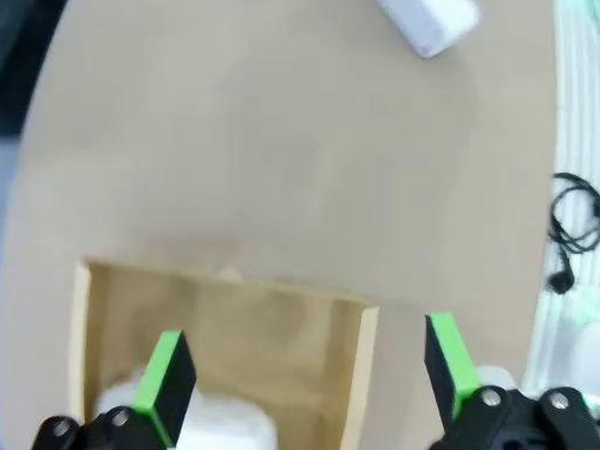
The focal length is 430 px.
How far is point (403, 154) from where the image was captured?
433mm

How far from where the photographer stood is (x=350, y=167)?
1.396 feet

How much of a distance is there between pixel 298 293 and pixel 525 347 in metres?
0.280

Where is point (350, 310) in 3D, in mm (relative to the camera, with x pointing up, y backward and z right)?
(-73, -364, 43)

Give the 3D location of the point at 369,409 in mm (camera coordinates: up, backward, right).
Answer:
(-194, -421, 72)

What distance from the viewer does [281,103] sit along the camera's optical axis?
41.8 cm

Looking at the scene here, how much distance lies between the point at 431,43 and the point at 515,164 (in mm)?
171

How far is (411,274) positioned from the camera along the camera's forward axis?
0.431 metres

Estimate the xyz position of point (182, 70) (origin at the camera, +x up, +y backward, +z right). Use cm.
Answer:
(15.6, -40.5, -11.9)

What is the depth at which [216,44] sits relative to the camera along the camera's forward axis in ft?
1.345

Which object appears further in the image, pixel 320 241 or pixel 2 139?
pixel 2 139

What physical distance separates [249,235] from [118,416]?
0.318 metres

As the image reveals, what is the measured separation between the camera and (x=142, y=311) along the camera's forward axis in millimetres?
394

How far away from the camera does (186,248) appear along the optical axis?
0.404 metres

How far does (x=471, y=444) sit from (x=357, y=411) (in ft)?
0.900

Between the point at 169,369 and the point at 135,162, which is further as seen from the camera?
the point at 135,162

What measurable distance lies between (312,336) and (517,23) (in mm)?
455

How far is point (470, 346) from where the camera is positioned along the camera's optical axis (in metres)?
0.438

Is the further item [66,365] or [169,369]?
[66,365]

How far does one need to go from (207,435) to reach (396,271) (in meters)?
0.241

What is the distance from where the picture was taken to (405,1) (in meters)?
0.390

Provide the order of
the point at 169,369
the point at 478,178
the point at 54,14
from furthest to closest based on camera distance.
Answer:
the point at 54,14, the point at 478,178, the point at 169,369

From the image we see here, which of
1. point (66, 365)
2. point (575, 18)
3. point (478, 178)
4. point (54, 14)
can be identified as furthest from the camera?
point (575, 18)
